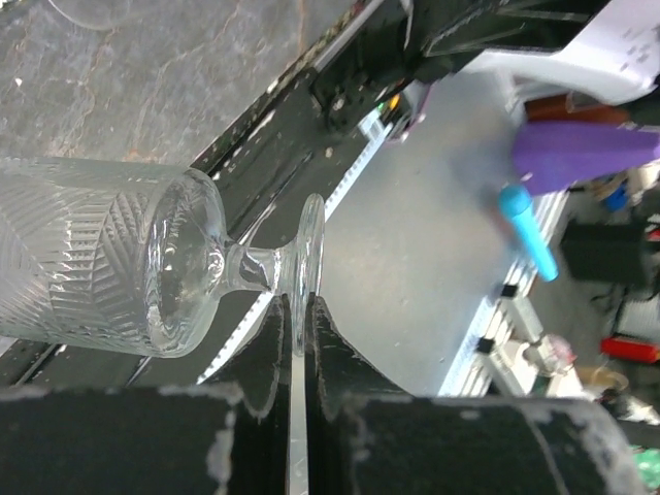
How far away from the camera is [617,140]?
69.2 centimetres

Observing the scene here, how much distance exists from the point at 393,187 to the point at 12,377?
442 millimetres

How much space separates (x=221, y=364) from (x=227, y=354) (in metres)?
0.011

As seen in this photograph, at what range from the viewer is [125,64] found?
345 millimetres

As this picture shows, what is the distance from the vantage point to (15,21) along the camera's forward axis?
0.965ft

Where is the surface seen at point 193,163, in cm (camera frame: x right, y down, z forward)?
(-12.1, -7.4, 38.9)

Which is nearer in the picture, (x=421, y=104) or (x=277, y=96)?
(x=277, y=96)

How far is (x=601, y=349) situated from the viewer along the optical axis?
3720mm

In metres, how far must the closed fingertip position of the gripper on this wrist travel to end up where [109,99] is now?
0.283

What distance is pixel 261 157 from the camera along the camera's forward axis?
435 mm

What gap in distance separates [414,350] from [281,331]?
540mm

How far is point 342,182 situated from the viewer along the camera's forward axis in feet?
1.674

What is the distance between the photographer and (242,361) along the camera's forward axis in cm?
9.0

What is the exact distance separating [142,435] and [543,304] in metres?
3.158

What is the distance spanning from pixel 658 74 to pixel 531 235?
330 millimetres

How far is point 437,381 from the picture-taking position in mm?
663

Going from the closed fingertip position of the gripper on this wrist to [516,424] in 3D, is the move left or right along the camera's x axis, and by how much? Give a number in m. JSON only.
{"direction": "right", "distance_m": 0.024}

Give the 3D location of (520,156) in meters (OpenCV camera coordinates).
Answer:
(0.322, -0.155, 0.773)

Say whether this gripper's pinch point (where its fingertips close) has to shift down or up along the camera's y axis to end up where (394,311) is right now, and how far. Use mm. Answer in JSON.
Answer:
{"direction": "down", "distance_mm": 64}

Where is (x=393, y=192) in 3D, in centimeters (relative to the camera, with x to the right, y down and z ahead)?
(8.0, -7.0, 57.4)

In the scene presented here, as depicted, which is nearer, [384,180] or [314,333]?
[314,333]

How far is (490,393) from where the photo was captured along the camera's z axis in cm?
77.8

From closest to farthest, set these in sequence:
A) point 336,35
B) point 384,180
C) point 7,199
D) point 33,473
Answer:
point 33,473, point 7,199, point 336,35, point 384,180

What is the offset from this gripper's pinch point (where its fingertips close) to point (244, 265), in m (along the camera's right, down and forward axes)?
(-0.019, -0.013, 0.001)

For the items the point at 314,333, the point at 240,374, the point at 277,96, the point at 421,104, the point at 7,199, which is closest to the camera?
the point at 240,374

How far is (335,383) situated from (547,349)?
904 millimetres

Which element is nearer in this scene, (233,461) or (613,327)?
(233,461)
